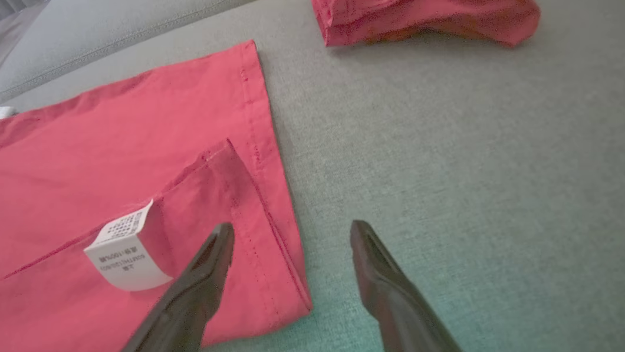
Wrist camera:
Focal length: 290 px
From where the picture was taken, the label @ [125, 255] is about 12.0 cm away.
The depth of point [569, 48] is 21.2 cm.
Point [374, 171] has a depth from the camera of 16.5 cm.
A string stretched from the label @ [125, 255] to point [569, 48] would measure 29.9 cm.
